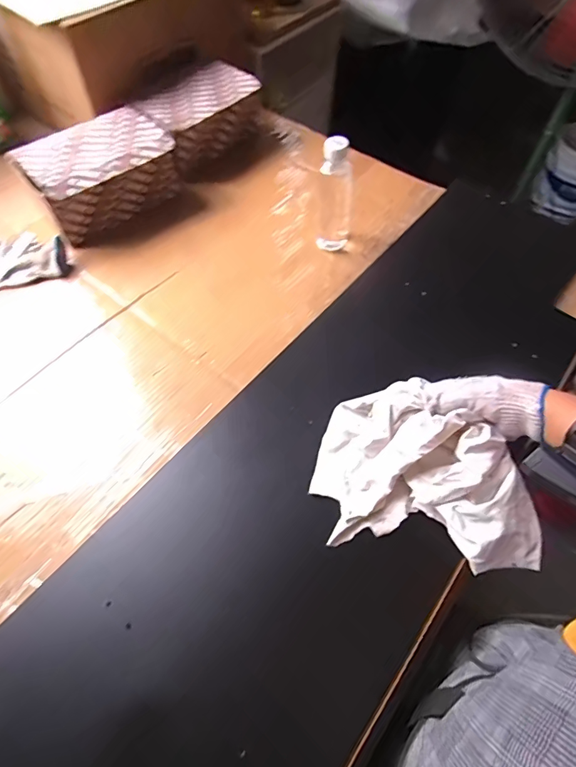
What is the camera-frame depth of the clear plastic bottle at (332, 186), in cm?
70.6
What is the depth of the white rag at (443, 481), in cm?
50.2
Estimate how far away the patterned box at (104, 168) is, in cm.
76.0
